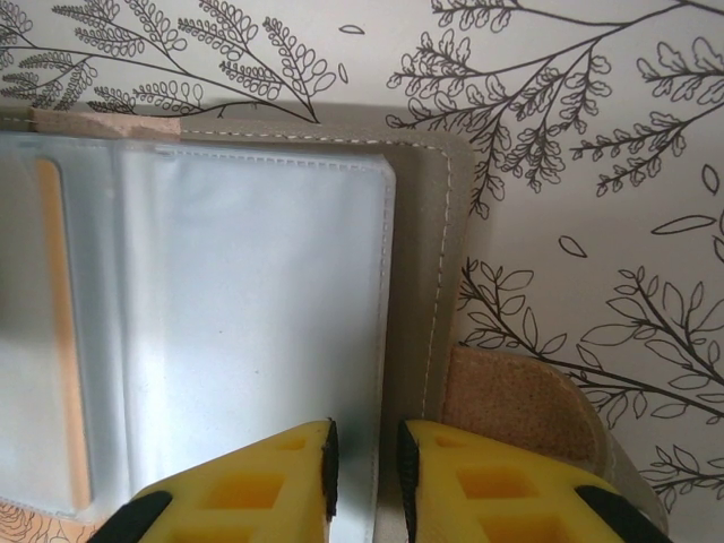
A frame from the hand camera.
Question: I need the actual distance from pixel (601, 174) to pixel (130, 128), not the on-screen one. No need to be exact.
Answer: around 10 cm

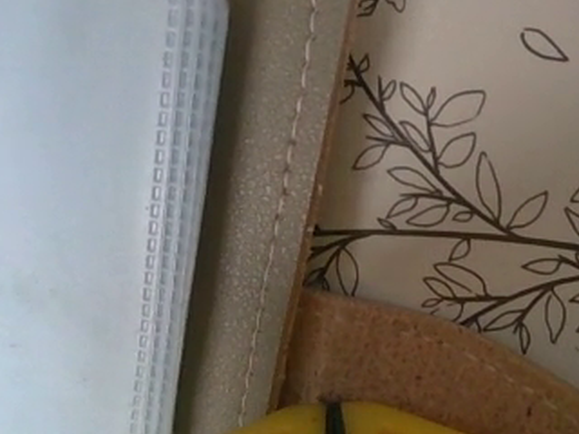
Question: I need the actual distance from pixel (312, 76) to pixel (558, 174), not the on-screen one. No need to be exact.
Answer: around 3 cm

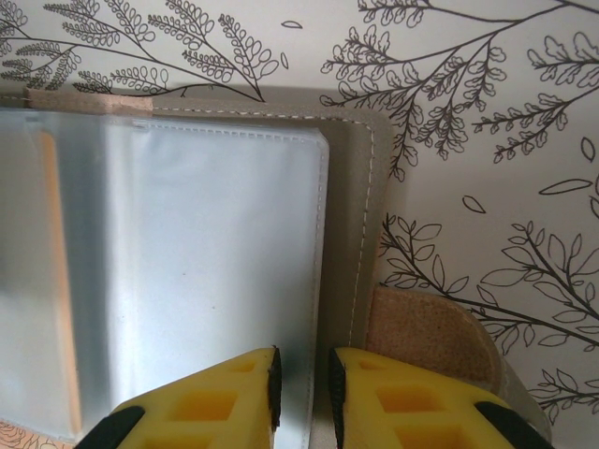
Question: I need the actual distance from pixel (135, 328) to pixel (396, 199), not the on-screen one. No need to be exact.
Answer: around 8 cm

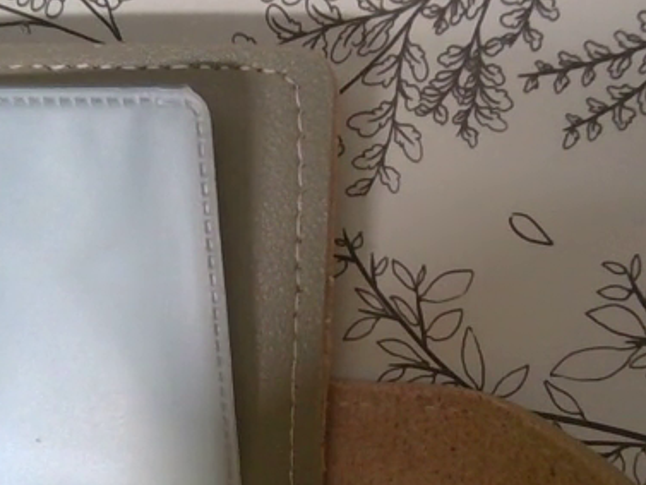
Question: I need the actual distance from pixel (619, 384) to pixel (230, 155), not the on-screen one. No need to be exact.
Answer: around 5 cm

